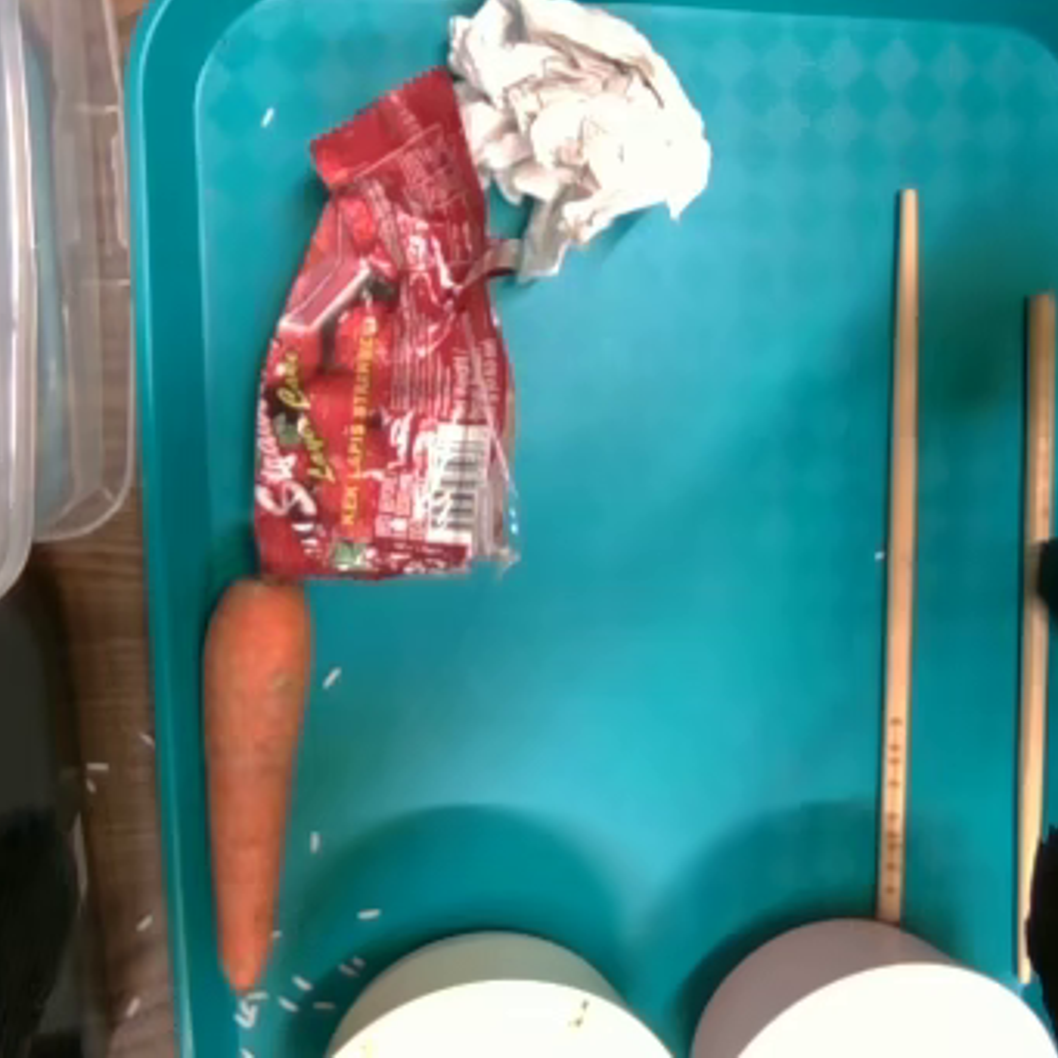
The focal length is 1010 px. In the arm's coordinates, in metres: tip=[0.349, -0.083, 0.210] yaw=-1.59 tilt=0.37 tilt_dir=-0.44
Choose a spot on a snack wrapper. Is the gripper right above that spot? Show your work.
Snack wrapper: pixel (383, 404)
Where the gripper would land: (445, 540)
Offset right in the image: about -0.018 m
Offset up in the image: about 0.039 m
Image right, in the arm's axes = (cos(yaw), sin(yaw)) = (cos(-1.59), sin(-1.59)) = (-0.019, -1.000)
Image up, in the arm's axes = (-sin(yaw), cos(yaw)) = (1.000, -0.019)
Move = offset right * image right + offset up * image up = -0.018 * (-0.019, -1.000) + 0.039 * (1.000, -0.019) = (0.039, 0.017) m
Target = tip + move = (0.349, -0.083) + (0.039, 0.017) = (0.388, -0.066) m
Distance to move = sqrt(0.039^2 + 0.017^2) = 0.043 m
Lined up (within 0.02 m)? 0.043 >= 0.02, so no
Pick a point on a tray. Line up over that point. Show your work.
Tray: pixel (591, 758)
Where the gripper would land: (445, 540)
Offset right in the image: about 0.047 m
Offset up in the image: about -0.075 m
Image right, in the arm's axes = (cos(yaw), sin(yaw)) = (cos(-1.59), sin(-1.59)) = (-0.019, -1.000)
Image up, in the arm's axes = (-sin(yaw), cos(yaw)) = (1.000, -0.019)
Move = offset right * image right + offset up * image up = 0.047 * (-0.019, -1.000) + (-0.075) * (1.000, -0.019) = (-0.076, -0.046) m
Target = tip + move = (0.349, -0.083) + (-0.076, -0.046) = (0.273, -0.129) m
Distance to move = sqrt((-0.076)^2 + (-0.046)^2) = 0.089 m
Lined up before the move (within 0.02 m)? 0.089 >= 0.02, so no
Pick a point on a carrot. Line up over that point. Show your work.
Carrot: pixel (259, 628)
Where the gripper would land: (445, 540)
Offset right in the image: about -0.052 m
Offset up in the image: about -0.023 m
Image right, in the arm's axes = (cos(yaw), sin(yaw)) = (cos(-1.59), sin(-1.59)) = (-0.019, -1.000)
Image up, in the arm's axes = (-sin(yaw), cos(yaw)) = (1.000, -0.019)
Move = offset right * image right + offset up * image up = -0.052 * (-0.019, -1.000) + (-0.023) * (1.000, -0.019) = (-0.022, 0.052) m
Target = tip + move = (0.349, -0.083) + (-0.022, 0.052) = (0.327, -0.031) m
Distance to move = sqrt((-0.022)^2 + 0.052^2) = 0.056 m
Lined up before the move (within 0.02 m)? 0.056 >= 0.02, so no
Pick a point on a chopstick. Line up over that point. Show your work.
Chopstick: pixel (1037, 504)
Where the gripper would land: (445, 540)
Offset right in the image: about 0.195 m
Offset up in the image: about 0.007 m
Image right, in the arm's axes = (cos(yaw), sin(yaw)) = (cos(-1.59), sin(-1.59)) = (-0.019, -1.000)
Image up, in the arm's axes = (-sin(yaw), cos(yaw)) = (1.000, -0.019)
Move = offset right * image right + offset up * image up = 0.195 * (-0.019, -1.000) + 0.007 * (1.000, -0.019) = (0.003, -0.195) m
Target = tip + move = (0.349, -0.083) + (0.003, -0.195) = (0.352, -0.278) m
Distance to move = sqrt(0.003^2 + (-0.195)^2) = 0.195 m
Lined up before the move (within 0.02 m)? 0.195 >= 0.02, so no
